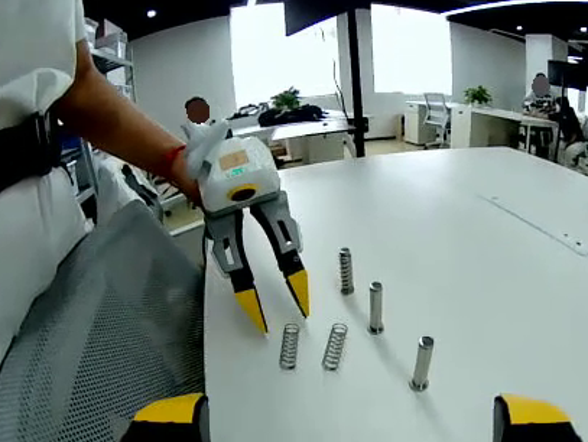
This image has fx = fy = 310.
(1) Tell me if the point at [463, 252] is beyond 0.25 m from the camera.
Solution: yes
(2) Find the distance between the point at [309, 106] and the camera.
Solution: The distance between the lens and the point at [309, 106] is 2.5 m.
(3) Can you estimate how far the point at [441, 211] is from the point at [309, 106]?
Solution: A string stretched from the point at [309, 106] to the point at [441, 211] would measure 2.2 m.
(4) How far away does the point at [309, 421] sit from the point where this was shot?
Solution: The point at [309, 421] is at a depth of 0.2 m.
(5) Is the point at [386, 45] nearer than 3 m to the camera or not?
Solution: no
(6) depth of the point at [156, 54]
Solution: The point at [156, 54] has a depth from the camera of 4.0 m.
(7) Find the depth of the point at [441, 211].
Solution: Judging by eye, the point at [441, 211] is 0.5 m from the camera.
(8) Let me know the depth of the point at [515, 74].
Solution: Measured from the camera, the point at [515, 74] is 4.7 m away.
